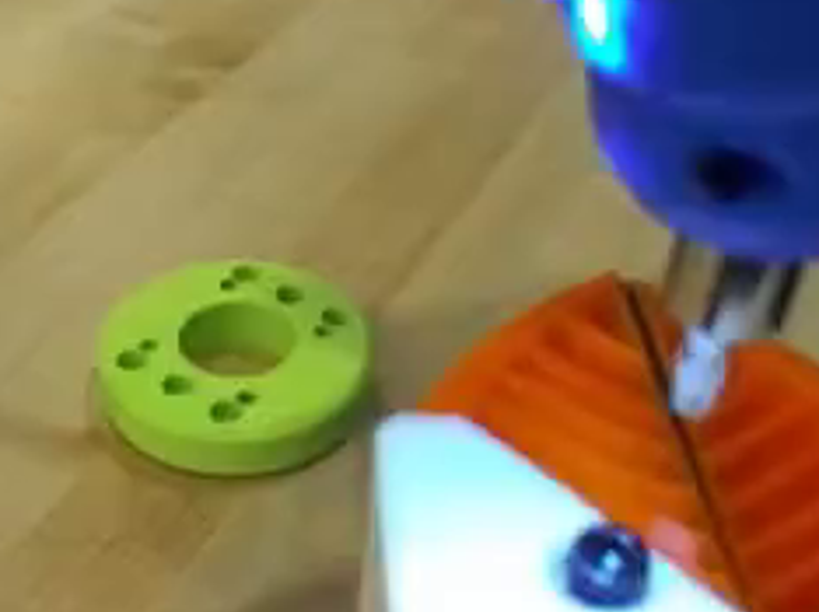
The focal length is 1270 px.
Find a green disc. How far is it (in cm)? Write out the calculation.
Pixel: (236, 340)
Endpoints: (96, 367), (369, 367)
Apparent size = 369 - 96 = 273 px
True size: about 8.6 cm
Depth = focal length * true size / apparent size = 1270 * 8.6 / 273 = 40.0 cm
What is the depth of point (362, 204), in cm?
51.4
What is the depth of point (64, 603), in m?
0.352
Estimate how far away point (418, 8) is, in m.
0.661
